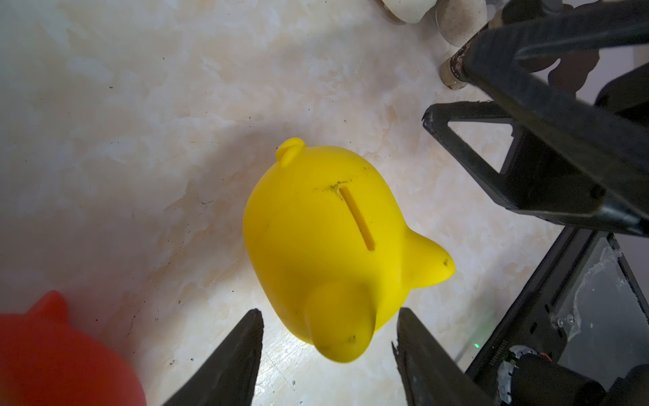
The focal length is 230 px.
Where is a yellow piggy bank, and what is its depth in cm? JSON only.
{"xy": [339, 257], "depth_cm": 10.3}
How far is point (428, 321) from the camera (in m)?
0.236
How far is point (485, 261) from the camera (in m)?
0.275
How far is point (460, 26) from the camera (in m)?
0.287
